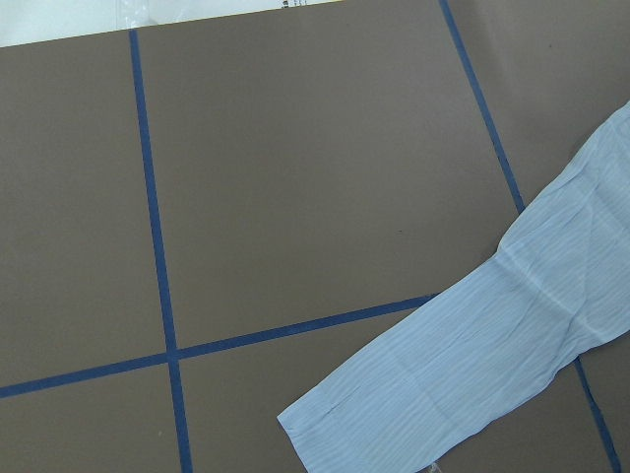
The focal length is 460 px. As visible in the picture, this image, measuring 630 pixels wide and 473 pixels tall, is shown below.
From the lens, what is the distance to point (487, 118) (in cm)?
55.2

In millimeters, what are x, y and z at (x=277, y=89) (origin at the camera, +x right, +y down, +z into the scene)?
(-46, -179, 546)

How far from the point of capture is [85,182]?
0.496 m

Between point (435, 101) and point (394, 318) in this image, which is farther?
point (435, 101)

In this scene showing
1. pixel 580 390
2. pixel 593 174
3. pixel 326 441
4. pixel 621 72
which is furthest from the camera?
pixel 621 72

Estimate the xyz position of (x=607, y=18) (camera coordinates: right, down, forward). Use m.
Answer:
(0.394, -0.298, 0.612)

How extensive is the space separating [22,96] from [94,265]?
22.7cm

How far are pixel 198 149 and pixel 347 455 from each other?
35.6 cm

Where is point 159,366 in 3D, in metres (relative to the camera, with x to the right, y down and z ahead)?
(-0.151, 0.123, 0.445)

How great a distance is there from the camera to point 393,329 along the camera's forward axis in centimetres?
46.9

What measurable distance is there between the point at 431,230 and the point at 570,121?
234mm

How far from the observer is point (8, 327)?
1.466ft

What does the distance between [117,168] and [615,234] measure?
561 millimetres

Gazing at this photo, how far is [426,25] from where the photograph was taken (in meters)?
0.589

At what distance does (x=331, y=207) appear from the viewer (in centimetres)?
50.6

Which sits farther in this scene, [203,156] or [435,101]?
[435,101]

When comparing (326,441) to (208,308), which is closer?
(326,441)

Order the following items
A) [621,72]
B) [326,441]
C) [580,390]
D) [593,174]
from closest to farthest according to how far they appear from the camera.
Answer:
[326,441] < [580,390] < [593,174] < [621,72]

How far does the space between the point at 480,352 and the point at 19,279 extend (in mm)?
474

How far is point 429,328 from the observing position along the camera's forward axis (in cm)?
47.1

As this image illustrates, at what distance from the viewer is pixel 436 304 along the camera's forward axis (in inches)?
18.86

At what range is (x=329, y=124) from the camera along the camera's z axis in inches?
21.12

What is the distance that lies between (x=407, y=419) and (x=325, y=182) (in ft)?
0.851
